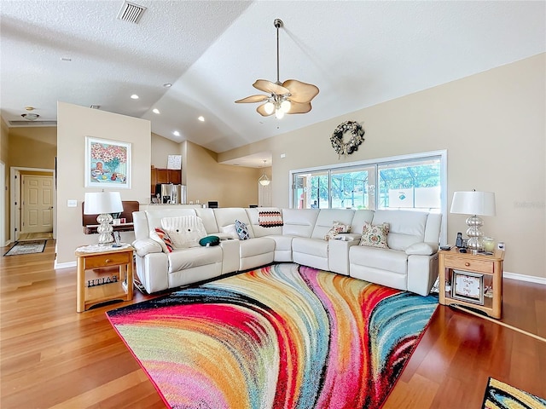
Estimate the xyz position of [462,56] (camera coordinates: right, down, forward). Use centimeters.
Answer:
(266, -207, 348)

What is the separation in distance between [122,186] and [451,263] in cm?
553

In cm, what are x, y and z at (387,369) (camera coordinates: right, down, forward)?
(76, 109, 165)

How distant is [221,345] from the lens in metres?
1.90

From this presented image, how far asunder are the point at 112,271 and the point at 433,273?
4560mm

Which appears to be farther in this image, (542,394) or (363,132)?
(363,132)

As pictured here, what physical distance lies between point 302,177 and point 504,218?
4.02 metres

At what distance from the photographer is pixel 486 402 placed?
1.38m

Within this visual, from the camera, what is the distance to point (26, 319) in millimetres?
2322

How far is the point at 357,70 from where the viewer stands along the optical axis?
13.3ft

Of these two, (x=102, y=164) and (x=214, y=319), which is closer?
(x=214, y=319)

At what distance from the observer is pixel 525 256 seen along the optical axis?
11.3ft

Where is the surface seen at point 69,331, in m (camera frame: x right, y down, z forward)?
(-1.74, 1.08, 2.13)

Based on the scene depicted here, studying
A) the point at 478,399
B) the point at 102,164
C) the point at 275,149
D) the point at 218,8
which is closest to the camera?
the point at 478,399

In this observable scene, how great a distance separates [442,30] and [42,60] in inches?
215

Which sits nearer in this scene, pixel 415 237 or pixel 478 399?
pixel 478 399

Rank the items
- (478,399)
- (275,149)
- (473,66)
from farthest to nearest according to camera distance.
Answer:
1. (275,149)
2. (473,66)
3. (478,399)

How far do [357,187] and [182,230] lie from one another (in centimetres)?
373

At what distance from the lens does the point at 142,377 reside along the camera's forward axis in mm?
1570

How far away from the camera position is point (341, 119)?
5.49 m

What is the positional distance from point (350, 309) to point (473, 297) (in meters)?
1.28

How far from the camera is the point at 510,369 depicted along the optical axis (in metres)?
1.66

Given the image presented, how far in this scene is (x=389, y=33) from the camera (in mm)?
3258
